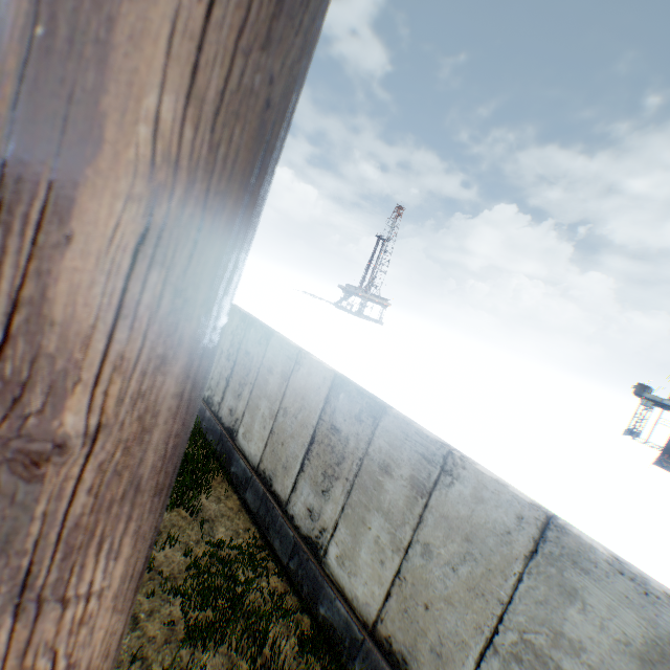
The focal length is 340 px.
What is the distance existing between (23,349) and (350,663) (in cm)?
668

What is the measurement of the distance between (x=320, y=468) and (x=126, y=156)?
6.35 m

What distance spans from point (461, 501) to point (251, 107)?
4.85 metres

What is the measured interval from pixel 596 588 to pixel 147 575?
19.8 feet

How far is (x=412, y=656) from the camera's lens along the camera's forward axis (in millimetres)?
4297

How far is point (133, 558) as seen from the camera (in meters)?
0.33

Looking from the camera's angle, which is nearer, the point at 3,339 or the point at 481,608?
the point at 3,339

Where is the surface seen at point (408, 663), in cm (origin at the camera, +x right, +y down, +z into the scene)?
(95, 423, 432)

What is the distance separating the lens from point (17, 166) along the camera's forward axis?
0.20m

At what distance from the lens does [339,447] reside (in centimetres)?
580

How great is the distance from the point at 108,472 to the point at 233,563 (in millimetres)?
7250

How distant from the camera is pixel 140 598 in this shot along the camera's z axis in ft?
16.3

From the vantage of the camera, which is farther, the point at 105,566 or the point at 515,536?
the point at 515,536

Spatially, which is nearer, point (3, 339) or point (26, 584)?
point (3, 339)

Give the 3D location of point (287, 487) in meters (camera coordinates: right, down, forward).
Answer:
(-0.94, 3.00, 6.59)

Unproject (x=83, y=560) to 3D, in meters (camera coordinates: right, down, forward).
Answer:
(-0.21, 0.19, 0.28)

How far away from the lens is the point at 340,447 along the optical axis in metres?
5.79

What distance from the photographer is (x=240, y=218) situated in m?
0.28

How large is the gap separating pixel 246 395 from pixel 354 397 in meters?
3.57

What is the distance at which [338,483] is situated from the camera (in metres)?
5.68

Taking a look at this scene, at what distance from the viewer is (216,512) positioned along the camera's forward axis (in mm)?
7074

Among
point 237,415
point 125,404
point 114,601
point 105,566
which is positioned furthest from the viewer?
point 237,415

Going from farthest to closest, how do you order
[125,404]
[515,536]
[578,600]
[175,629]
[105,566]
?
[175,629] > [515,536] > [578,600] > [105,566] > [125,404]
